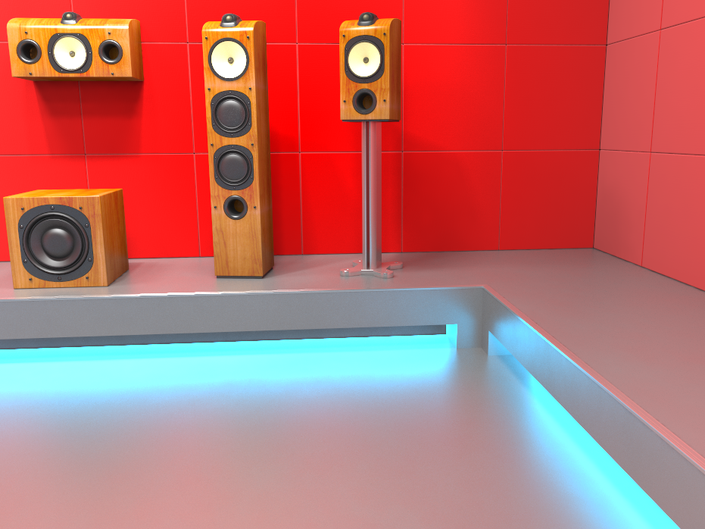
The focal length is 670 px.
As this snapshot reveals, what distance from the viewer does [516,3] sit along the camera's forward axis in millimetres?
3192

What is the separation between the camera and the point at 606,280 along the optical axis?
2.70 m

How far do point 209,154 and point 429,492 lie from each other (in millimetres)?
1676

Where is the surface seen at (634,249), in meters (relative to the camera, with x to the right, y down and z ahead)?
(1.28, -0.07, 3.03)

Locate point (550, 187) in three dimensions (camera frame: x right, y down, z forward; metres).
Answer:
(1.00, -0.39, 3.38)

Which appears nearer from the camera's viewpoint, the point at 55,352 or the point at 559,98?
the point at 55,352

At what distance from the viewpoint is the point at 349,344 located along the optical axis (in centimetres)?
273

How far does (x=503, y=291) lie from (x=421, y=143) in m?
1.04

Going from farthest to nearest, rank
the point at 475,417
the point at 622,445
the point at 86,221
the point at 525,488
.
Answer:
the point at 86,221
the point at 475,417
the point at 525,488
the point at 622,445

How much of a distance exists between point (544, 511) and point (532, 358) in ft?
2.08

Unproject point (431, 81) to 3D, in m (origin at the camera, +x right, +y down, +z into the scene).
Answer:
(0.38, -0.88, 3.23)

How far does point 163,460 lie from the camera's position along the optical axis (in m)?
1.77

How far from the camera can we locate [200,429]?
196 cm

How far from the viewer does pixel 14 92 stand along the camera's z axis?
3095 millimetres

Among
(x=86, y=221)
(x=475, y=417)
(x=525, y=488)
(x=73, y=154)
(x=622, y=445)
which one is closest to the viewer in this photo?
(x=622, y=445)

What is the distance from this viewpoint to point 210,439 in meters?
1.89

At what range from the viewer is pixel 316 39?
10.3 ft

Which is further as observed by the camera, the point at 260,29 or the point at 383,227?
the point at 383,227

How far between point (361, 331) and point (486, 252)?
35.2 inches

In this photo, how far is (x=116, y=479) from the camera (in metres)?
1.68

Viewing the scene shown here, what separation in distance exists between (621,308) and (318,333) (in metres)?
1.20

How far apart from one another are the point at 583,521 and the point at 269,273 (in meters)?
1.75
